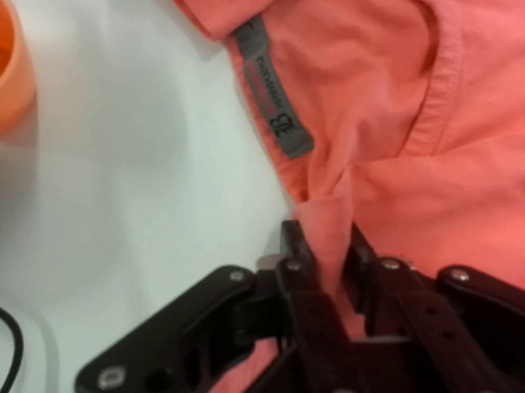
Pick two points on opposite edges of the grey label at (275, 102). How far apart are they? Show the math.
True span ≈ 6.3 cm
Edges: (243, 24), (298, 156)
Span in pixels = √((298 − 243)² + (156 − 24)²) = 143 px
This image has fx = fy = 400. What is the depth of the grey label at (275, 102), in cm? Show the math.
Distance from the camera = focal length × true span ÷ span in pixels = 400 × 6.3 ÷ 143 = 17.6 cm
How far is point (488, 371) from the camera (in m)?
0.075
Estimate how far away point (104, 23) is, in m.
0.180
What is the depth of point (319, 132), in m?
0.173
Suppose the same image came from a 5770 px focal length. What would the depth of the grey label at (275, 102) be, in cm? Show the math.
Distance from the camera = focal length × true span ÷ span in pixels = 5770 × 6.3 ÷ 143 = 254.2 cm
